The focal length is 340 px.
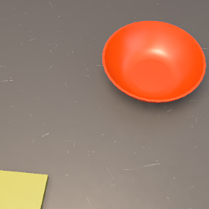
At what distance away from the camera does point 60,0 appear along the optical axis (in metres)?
0.611

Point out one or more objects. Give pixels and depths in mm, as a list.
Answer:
- bowl [153, 61]: 532 mm

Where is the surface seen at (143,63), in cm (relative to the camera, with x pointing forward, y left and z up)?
(53.1, -6.2, 6.5)

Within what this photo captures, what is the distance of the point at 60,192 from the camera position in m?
0.427

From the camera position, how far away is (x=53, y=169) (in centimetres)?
44.3

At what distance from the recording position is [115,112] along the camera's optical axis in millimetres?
488

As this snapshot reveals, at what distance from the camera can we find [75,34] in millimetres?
567

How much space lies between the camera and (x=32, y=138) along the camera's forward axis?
468 millimetres

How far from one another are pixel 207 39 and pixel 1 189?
393 millimetres

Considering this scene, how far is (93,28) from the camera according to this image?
575 mm

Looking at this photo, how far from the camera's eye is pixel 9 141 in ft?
1.527

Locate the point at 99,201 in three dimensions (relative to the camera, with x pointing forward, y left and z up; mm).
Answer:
(420, 6, -120)
